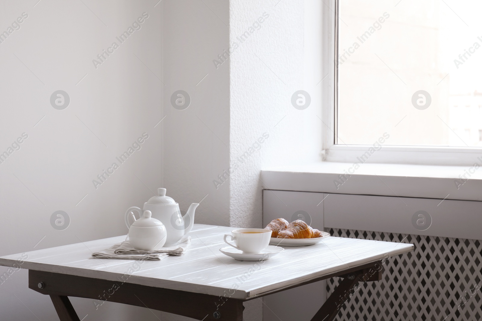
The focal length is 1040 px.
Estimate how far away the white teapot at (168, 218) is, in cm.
259.6
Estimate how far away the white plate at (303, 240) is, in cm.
262.0
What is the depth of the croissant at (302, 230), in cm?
263.9
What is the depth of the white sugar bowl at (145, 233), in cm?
250.2
